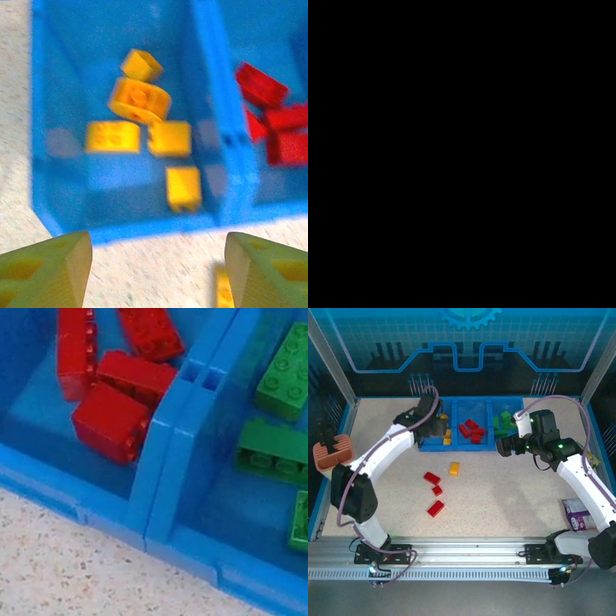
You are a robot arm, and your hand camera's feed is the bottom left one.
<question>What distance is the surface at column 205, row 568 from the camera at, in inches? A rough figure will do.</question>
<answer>It's 11 in away.</answer>
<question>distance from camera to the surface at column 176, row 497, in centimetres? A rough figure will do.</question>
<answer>It's 27 cm away.</answer>
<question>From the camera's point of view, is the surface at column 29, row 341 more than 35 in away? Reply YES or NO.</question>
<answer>NO</answer>
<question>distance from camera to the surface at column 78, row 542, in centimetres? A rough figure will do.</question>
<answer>The surface at column 78, row 542 sits about 35 cm away.</answer>
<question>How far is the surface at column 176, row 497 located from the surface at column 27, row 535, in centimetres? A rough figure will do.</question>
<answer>That's roughly 13 cm.</answer>
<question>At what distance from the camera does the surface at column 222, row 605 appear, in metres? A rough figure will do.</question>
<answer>Roughly 0.33 m from the viewpoint.</answer>
